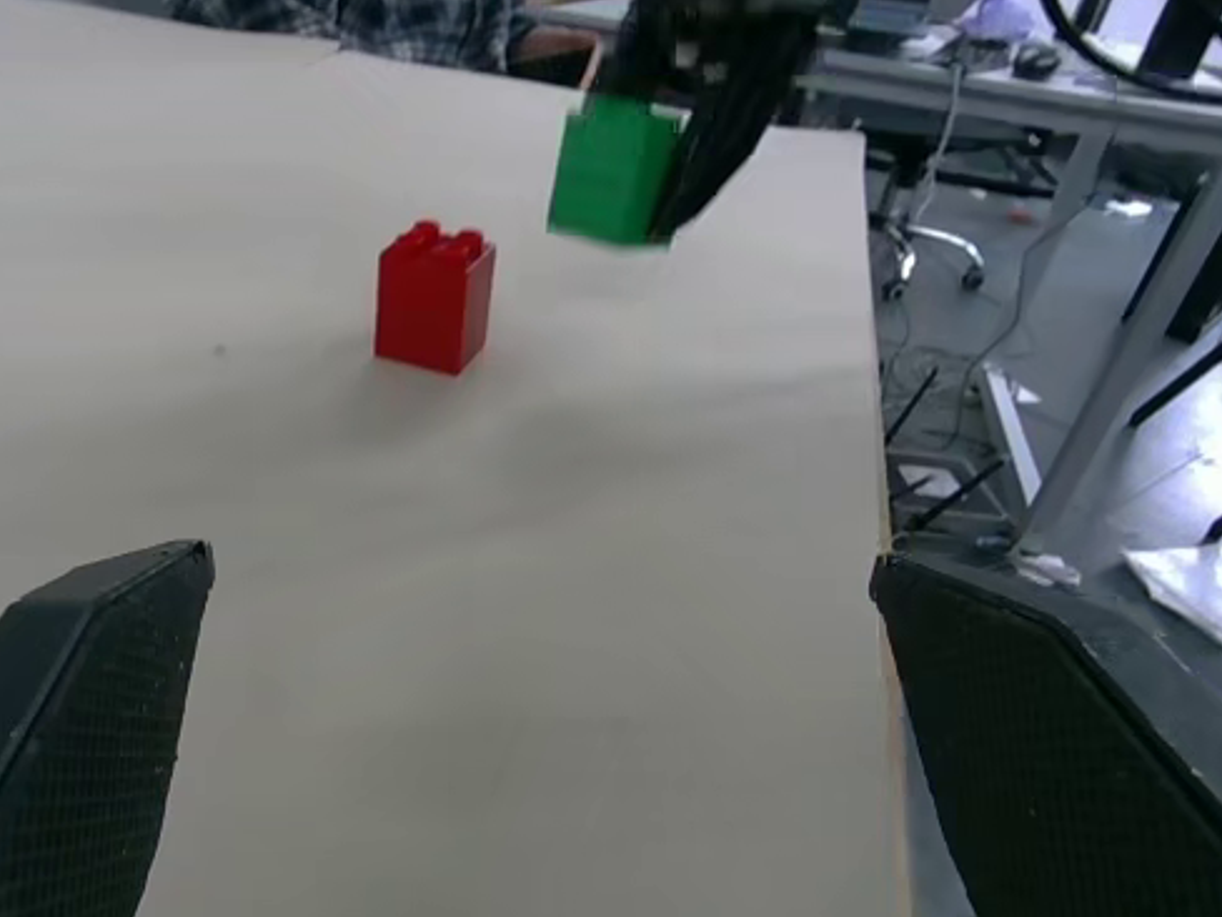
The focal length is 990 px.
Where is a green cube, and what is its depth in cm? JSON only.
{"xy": [617, 151], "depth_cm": 31.2}
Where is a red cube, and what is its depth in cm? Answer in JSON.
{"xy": [434, 291], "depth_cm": 32.7}
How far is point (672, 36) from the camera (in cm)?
31.6
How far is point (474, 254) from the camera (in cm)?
32.6
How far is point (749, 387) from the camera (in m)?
0.34
